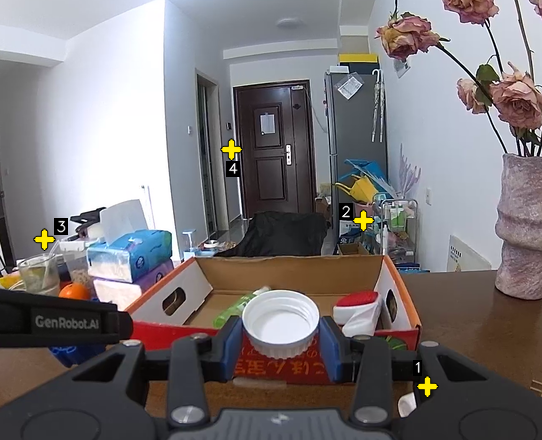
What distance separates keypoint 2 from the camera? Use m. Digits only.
2.59
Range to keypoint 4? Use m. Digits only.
4.56
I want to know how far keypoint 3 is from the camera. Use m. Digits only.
3.13
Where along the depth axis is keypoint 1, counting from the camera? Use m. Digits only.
0.06
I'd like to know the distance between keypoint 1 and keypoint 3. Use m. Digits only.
4.18
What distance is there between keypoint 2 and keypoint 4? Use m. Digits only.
2.62
